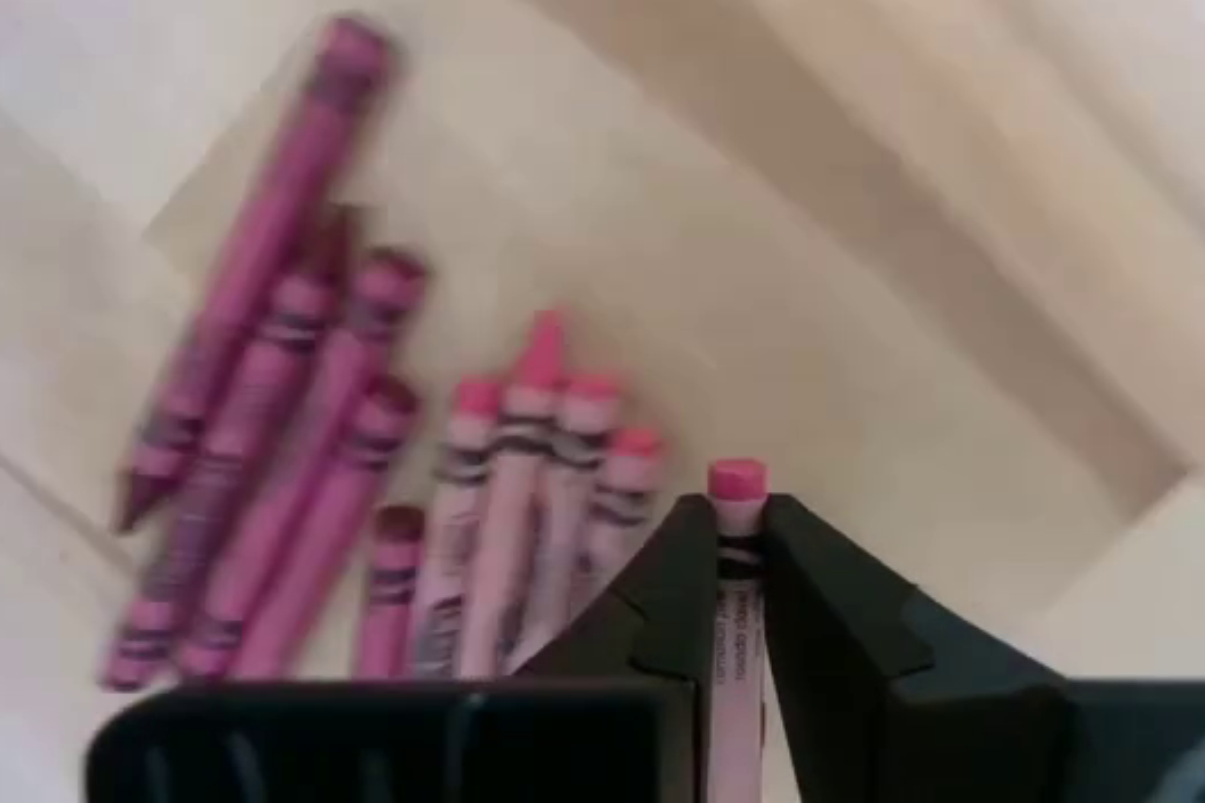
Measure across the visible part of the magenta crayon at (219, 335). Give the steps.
Physical size ≈ 9.2 cm
Edges: (125, 530), (370, 28)
Size in pixels = √((370 - 125)² + (530 - 28)²) = 559 px
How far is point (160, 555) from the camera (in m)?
0.124
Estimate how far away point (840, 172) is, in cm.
11.2
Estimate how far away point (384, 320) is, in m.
0.115
